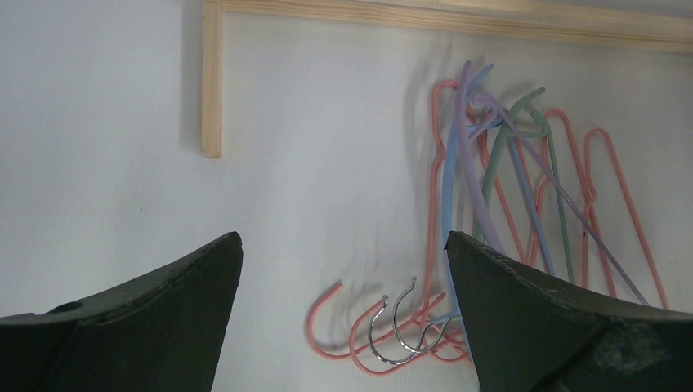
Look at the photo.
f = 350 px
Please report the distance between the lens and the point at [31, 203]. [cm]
26
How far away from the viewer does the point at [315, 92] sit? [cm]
32
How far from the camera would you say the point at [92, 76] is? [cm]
28
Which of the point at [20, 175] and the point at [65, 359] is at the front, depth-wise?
point at [65, 359]
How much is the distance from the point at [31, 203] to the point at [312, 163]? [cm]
21
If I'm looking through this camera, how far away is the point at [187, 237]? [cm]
28
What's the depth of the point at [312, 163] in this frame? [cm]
31
